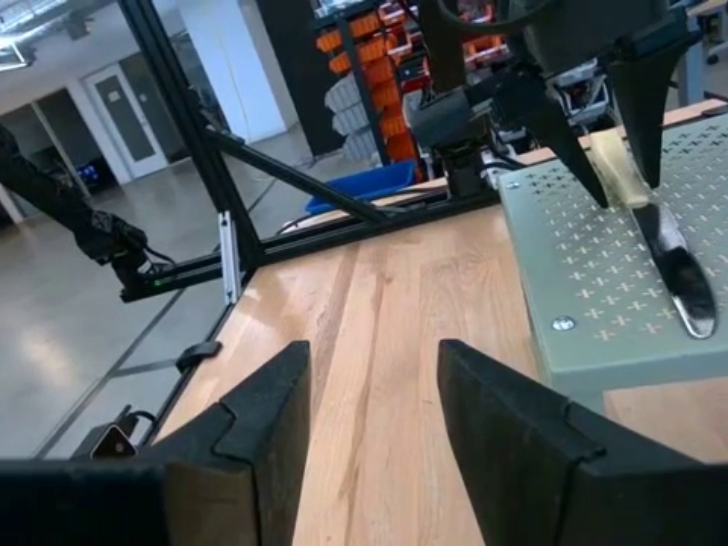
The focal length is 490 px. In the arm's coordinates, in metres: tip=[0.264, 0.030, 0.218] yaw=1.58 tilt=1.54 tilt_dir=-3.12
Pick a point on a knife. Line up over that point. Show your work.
Knife: pixel (681, 273)
Where the gripper would land: below the image
Offset right in the image ≈ 0.125 m
Offset up in the image ≈ 0.096 m
Image right, in the arm's axes = (cos(yaw), sin(yaw)) = (cos(1.58), sin(1.58)) = (-0.009, 1.000)
Image up, in the arm's axes = (-sin(yaw), cos(yaw)) = (-1.000, -0.009)
Move = offset right * image right + offset up * image up = 0.125 * (-0.009, 1.000) + 0.096 * (-1.000, -0.009) = (-0.097, 0.124) m
New position = tip + move = (0.264, 0.030) + (-0.097, 0.124) = (0.167, 0.154) m
Distance to move = sqrt((-0.097)^2 + 0.124^2) = 0.157 m
Already lined up (within 0.02 m)? 0.157 >= 0.02, so no
